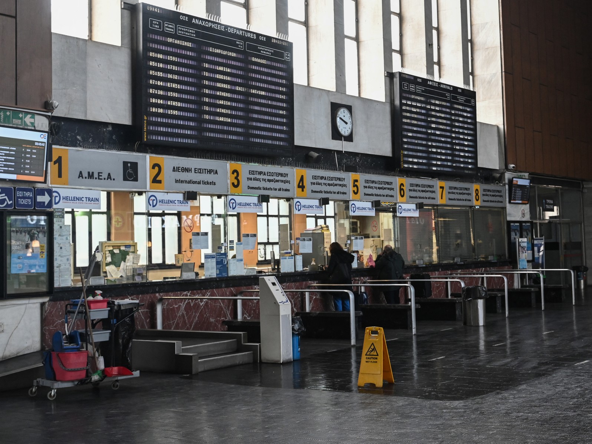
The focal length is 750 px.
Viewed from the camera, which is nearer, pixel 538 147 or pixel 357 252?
pixel 357 252

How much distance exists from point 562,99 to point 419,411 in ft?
63.4

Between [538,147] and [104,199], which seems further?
[538,147]

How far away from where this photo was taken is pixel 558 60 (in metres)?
23.6

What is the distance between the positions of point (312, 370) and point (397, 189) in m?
8.56

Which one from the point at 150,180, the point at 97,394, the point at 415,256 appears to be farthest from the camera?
the point at 415,256

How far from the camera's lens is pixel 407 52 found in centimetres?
1904

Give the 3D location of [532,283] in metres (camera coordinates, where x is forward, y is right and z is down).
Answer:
(21.11, 6.69, 1.74)

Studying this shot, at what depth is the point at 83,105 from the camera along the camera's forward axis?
11.0 m

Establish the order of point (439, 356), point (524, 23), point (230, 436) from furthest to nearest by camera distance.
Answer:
point (524, 23), point (439, 356), point (230, 436)

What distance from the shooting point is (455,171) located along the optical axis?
18.7 m

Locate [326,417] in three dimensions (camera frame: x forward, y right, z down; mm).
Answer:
(6409, 259, 1680)

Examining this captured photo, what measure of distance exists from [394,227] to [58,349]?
10.5 metres

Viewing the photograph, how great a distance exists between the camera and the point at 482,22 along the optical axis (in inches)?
840

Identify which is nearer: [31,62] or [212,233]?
[31,62]

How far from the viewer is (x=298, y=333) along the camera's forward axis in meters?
10.2

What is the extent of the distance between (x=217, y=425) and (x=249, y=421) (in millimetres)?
287

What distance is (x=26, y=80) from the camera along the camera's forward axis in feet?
32.5

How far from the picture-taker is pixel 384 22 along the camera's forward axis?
57.4 ft

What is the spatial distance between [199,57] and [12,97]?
3.46 meters

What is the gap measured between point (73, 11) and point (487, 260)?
515 inches

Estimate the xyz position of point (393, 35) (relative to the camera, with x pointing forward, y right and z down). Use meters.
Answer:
(18.77, 2.46, -4.69)

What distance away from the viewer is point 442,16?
20.5 metres
